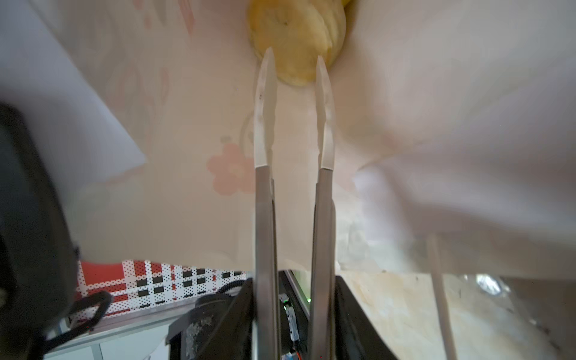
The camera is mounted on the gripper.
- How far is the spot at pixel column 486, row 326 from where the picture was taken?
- Somewhere near 95 mm.
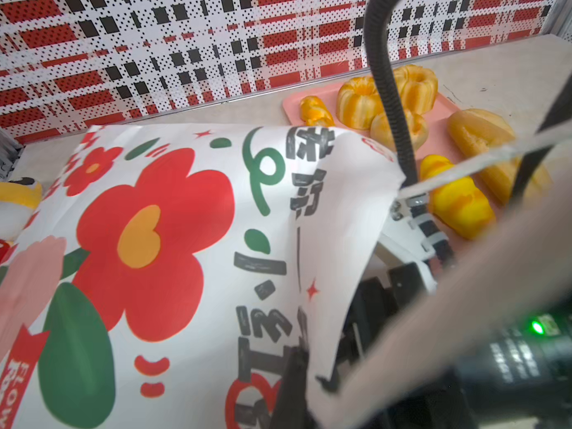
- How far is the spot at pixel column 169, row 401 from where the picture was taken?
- Somewhere near 111 mm.
